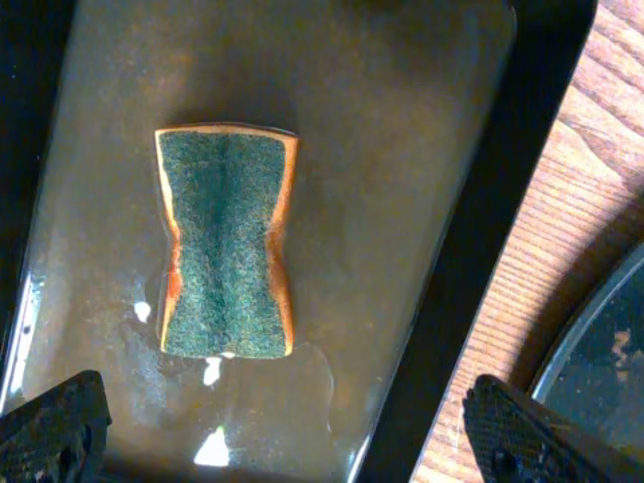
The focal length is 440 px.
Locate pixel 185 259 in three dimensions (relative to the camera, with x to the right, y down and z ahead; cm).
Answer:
(-5.1, 0.7, 16.0)

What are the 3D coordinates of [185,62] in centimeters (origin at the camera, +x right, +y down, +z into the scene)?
(-5.5, -7.2, 17.2)

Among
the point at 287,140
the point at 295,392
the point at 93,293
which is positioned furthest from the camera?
the point at 295,392

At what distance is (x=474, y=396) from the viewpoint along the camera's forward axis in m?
0.097

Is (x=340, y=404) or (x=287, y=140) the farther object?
(x=340, y=404)

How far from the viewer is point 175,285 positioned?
0.164m

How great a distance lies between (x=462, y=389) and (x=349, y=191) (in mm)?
116

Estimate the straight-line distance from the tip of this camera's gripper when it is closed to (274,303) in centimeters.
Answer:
8.1

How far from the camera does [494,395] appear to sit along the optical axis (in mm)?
88

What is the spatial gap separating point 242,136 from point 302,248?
0.059 metres

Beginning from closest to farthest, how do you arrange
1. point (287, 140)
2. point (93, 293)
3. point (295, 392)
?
point (287, 140)
point (93, 293)
point (295, 392)

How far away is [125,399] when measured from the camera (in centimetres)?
19.7

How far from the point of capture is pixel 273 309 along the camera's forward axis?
0.175 metres

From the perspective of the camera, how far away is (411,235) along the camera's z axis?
199 millimetres

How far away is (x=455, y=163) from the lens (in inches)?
7.68

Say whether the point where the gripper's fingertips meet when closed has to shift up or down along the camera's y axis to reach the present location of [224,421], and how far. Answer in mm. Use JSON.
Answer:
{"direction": "down", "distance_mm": 53}

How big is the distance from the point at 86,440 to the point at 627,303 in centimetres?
23.5

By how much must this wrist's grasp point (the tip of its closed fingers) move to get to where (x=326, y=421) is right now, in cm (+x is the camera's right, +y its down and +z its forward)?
(1.1, 5.4, 11.8)

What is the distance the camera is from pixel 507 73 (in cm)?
18.6

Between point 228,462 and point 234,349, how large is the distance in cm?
7.5

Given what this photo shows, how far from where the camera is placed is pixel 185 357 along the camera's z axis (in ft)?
0.645

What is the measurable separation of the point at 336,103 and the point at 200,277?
90 millimetres

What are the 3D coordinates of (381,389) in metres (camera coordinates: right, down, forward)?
(0.028, 0.072, 0.213)

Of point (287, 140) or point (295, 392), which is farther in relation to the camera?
point (295, 392)

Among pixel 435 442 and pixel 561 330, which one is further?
pixel 435 442

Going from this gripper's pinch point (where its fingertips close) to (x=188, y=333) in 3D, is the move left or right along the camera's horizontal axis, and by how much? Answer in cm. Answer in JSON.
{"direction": "left", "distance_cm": 4.4}

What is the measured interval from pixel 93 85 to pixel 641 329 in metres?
0.274
